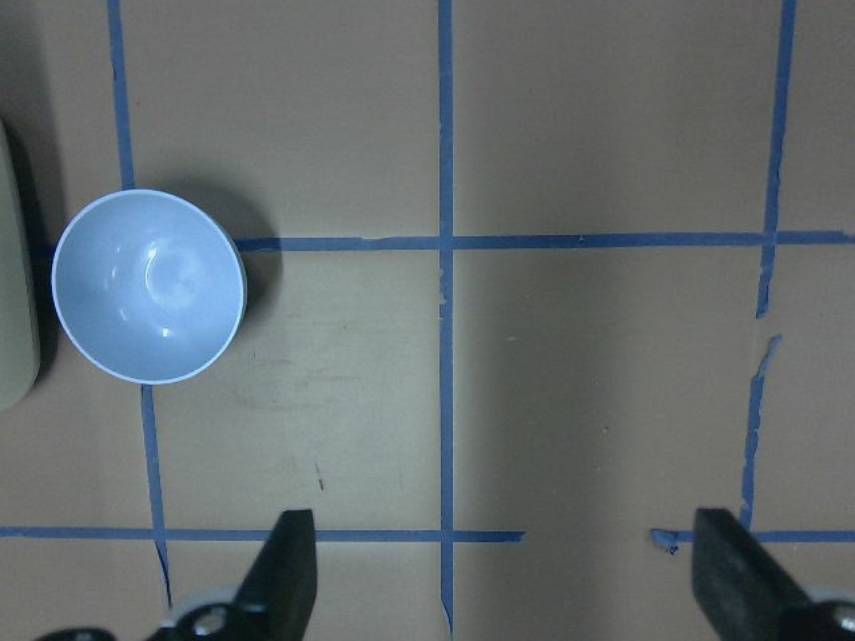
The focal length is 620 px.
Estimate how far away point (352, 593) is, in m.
0.523
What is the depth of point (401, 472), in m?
0.503
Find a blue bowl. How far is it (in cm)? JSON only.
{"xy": [147, 277], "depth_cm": 47.9}
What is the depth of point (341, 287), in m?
0.479
